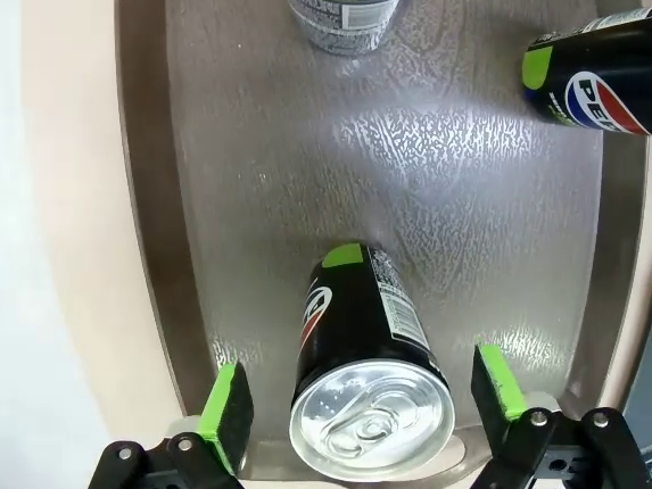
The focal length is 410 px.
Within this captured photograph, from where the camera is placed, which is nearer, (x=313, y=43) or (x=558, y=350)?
(x=313, y=43)

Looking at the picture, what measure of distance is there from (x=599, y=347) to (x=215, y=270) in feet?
0.85

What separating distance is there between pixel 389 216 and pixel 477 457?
0.617ft

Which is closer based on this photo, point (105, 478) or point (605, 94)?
point (105, 478)

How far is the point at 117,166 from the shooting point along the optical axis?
8.54 inches

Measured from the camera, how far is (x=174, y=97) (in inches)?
8.02

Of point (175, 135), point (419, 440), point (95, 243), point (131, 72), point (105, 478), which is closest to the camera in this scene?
point (105, 478)

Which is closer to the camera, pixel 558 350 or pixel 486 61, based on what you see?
pixel 486 61

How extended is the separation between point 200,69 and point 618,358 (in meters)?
0.35

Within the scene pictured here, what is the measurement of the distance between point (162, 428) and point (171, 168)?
0.654 feet

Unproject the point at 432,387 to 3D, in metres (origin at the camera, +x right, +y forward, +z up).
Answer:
(0.032, 0.116, -0.043)

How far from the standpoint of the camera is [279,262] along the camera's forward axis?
233 mm

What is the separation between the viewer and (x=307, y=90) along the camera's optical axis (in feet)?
0.66

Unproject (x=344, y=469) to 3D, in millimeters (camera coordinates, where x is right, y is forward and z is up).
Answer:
(6, 125, -76)

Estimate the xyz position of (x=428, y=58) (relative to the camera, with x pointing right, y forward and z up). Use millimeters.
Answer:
(53, 196, 97)

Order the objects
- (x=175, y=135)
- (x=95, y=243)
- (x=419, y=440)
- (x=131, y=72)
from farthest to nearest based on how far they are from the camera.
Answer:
(x=95, y=243)
(x=175, y=135)
(x=131, y=72)
(x=419, y=440)

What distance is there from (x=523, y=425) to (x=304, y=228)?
6.30 inches

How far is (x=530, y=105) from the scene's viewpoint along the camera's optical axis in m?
0.20

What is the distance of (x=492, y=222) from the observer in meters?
0.22

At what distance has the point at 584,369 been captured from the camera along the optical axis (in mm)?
249

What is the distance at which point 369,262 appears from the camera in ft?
0.65

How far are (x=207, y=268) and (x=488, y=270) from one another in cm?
16.6

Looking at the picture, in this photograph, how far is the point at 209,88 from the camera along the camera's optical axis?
0.20 metres
